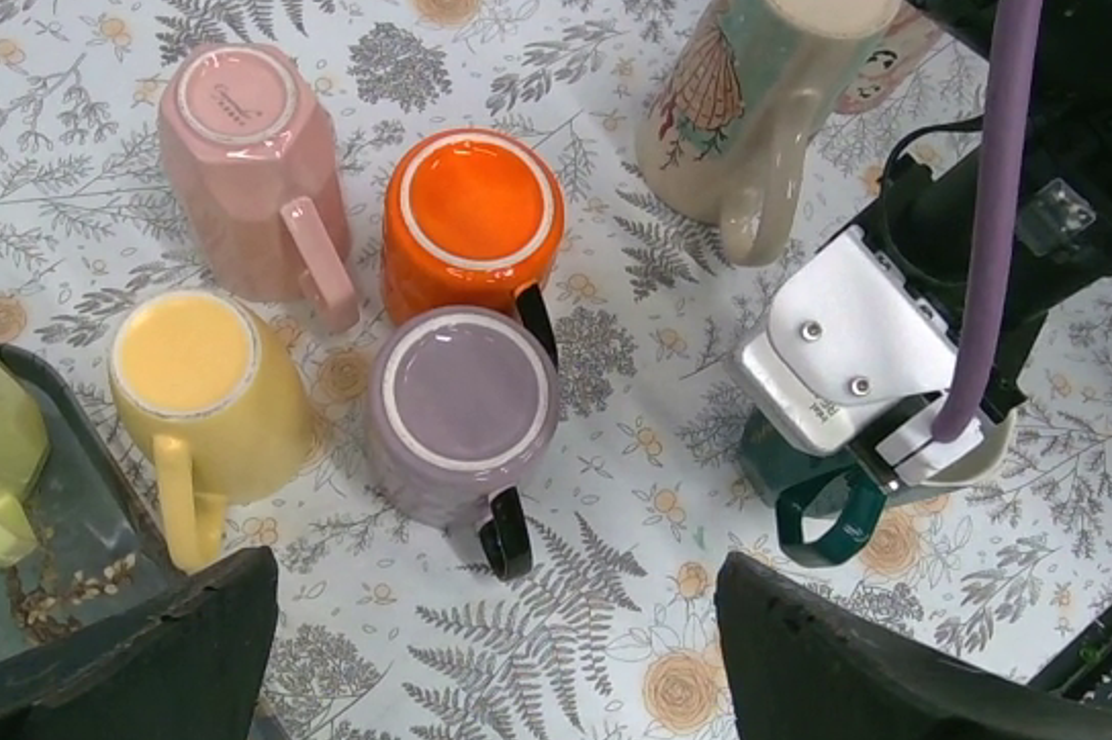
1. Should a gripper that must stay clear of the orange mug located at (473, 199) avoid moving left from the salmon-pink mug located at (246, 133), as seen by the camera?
no
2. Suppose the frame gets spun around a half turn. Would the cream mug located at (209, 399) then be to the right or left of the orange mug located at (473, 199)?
right
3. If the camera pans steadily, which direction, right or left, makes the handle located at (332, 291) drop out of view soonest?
right
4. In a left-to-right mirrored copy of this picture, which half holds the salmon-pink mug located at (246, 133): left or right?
right
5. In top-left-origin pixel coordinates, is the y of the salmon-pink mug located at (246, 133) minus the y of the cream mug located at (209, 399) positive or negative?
negative
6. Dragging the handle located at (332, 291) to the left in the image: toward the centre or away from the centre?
away from the centre
